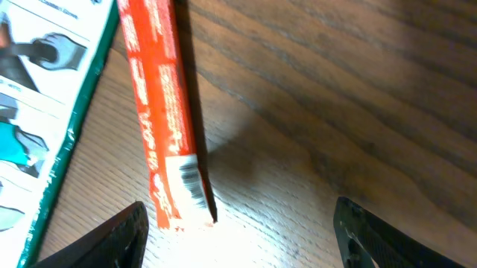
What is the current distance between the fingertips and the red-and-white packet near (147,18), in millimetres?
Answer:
96mm
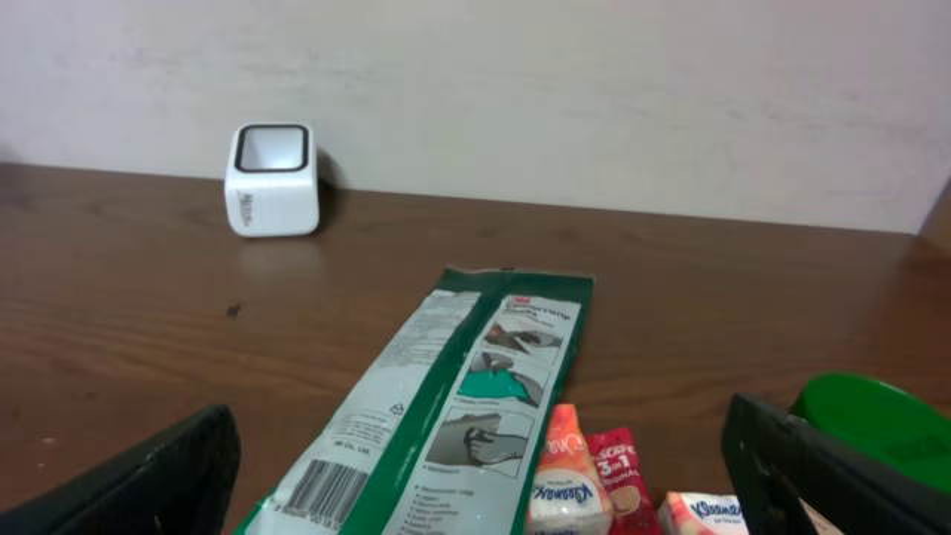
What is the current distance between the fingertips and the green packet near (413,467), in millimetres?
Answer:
177mm
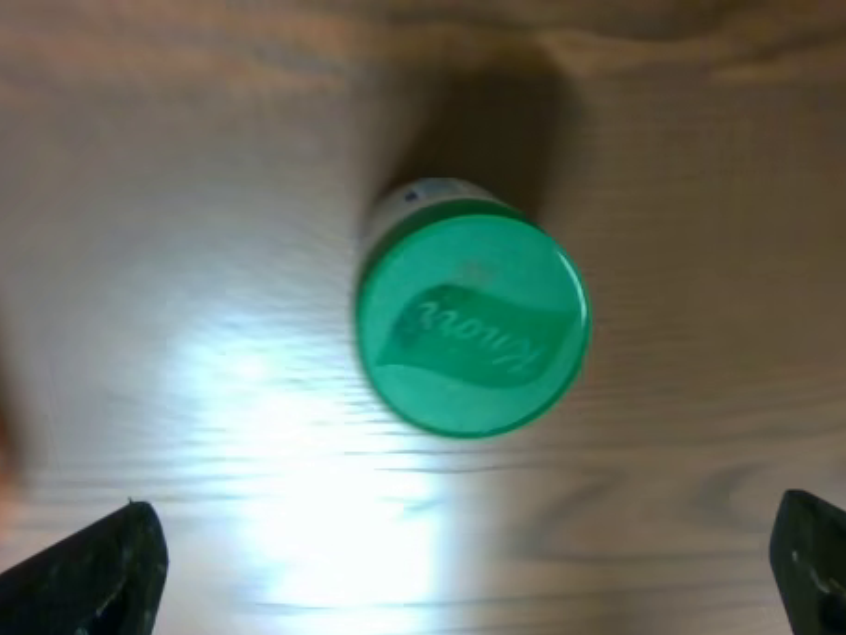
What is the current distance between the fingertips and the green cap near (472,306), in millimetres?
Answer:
76mm
